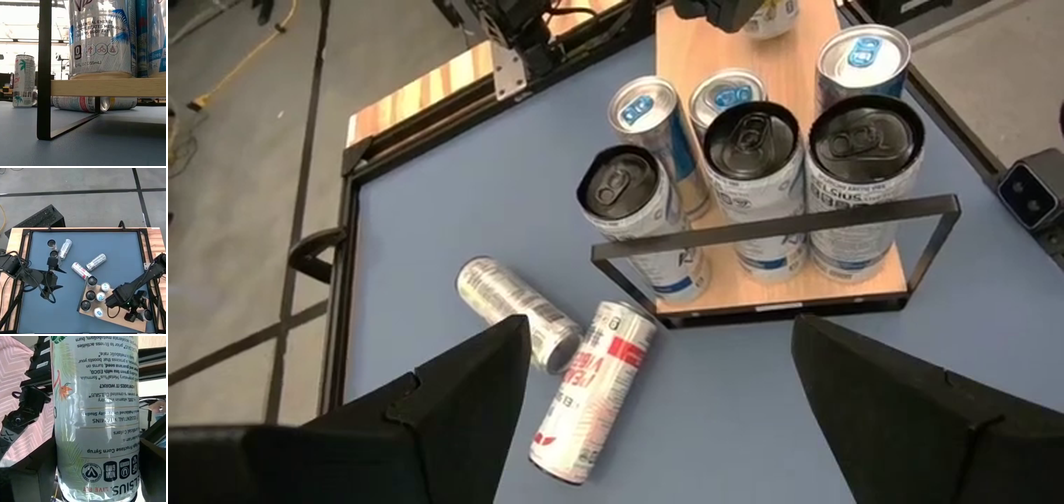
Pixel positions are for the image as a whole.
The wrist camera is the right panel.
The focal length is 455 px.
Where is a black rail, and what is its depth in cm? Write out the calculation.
Pixel: (772, 223)
Opposite edges: (591, 253), (952, 202)
Size in the image = sqrt((952 - 591)^2 + (253 - 202)^2) = 365 px
Physical size ≈ 19.6 cm
Depth = focal length * physical size / size in the image = 455 * 19.6 / 365 = 24.4 cm
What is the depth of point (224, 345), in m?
2.045
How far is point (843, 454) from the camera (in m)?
0.087
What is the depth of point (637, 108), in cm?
32.9
